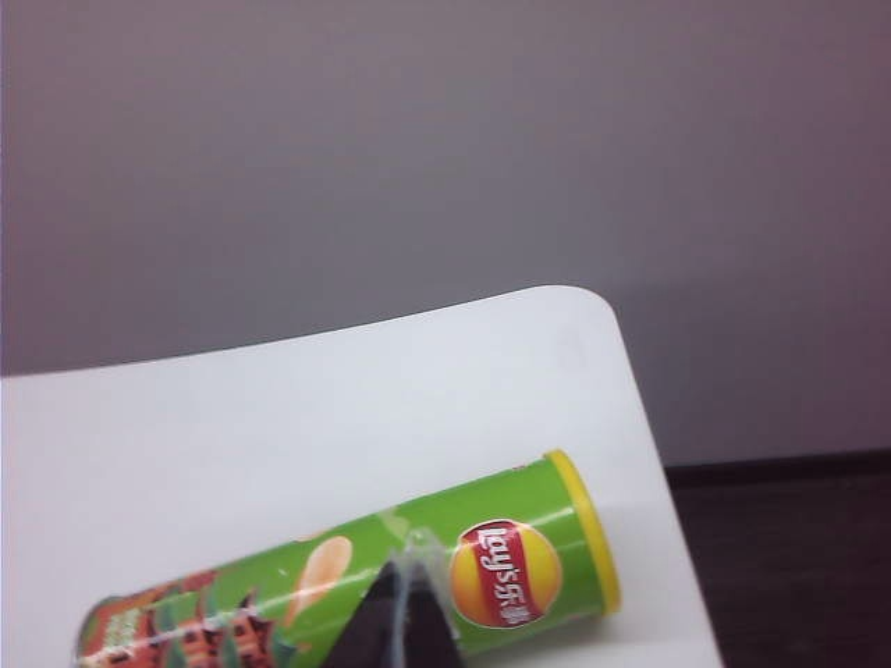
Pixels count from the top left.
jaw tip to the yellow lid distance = 0.171 meters
